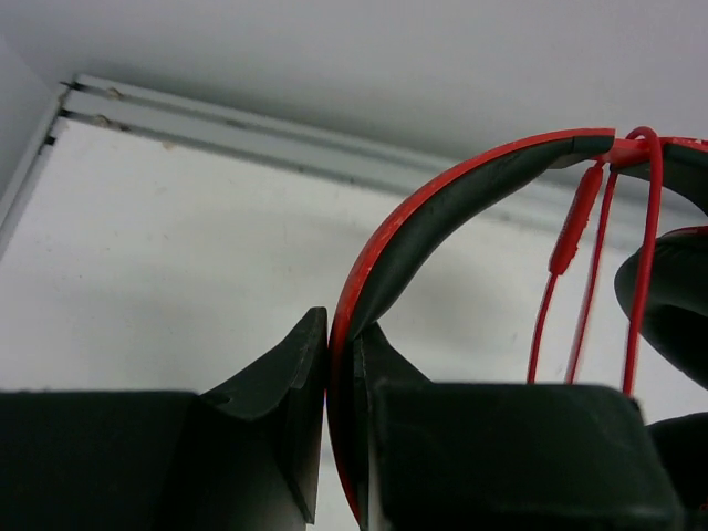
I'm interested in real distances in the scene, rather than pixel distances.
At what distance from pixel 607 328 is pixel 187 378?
1.121 feet

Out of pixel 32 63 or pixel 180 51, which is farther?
pixel 32 63

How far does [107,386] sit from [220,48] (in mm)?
283

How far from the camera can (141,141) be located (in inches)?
14.72

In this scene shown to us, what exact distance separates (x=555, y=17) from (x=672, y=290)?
0.204 metres

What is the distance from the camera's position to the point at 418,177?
399 millimetres

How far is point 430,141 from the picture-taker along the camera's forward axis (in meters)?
0.406

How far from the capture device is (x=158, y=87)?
1.366ft

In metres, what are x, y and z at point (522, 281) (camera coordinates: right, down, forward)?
(0.140, 0.009, 0.365)

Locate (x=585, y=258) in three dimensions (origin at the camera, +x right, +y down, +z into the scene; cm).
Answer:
(20.1, -1.1, 37.7)

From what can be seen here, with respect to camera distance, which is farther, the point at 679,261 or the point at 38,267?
the point at 38,267

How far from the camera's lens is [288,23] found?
31.9cm

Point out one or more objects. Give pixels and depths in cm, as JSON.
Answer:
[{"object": "black-and-red headband", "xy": [465, 189], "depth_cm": 13.6}, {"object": "red ear cup", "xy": [670, 299], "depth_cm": 16.0}]

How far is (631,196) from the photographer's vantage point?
40.8 centimetres

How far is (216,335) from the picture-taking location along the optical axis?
0.334 meters

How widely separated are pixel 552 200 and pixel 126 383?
395 millimetres

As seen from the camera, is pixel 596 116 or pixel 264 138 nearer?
pixel 596 116

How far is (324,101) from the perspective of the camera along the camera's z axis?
0.389m
